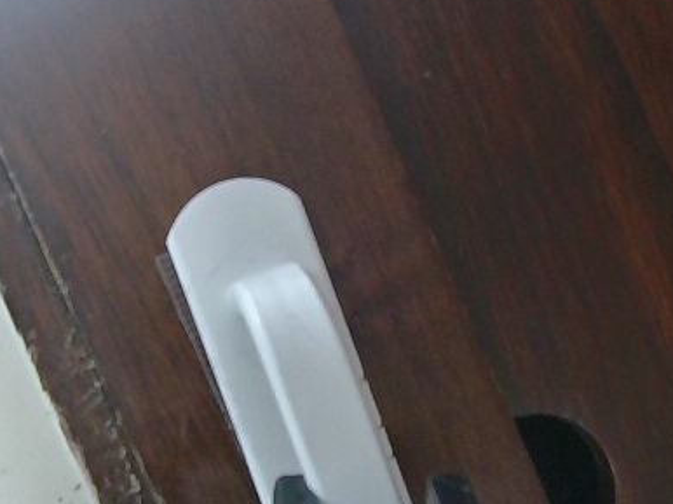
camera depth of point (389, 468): 6.1 inches
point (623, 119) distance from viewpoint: 7.9 inches
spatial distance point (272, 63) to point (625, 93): 3.3 inches
